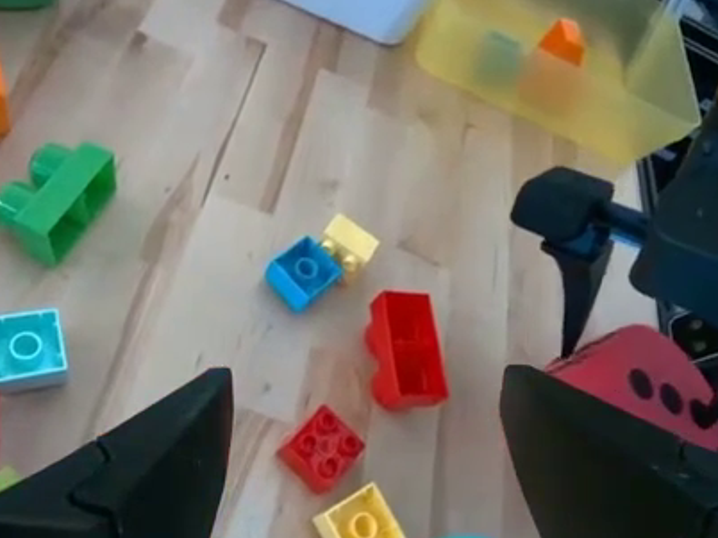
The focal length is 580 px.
Query: Please state which is smaller in reality, the blue block at (x=306, y=272) or the green block at (x=49, y=210).
Result: blue block
Query: which way does the blue block at (x=306, y=272) need to move to get to the green block at (x=49, y=210)? left or right?
Result: left
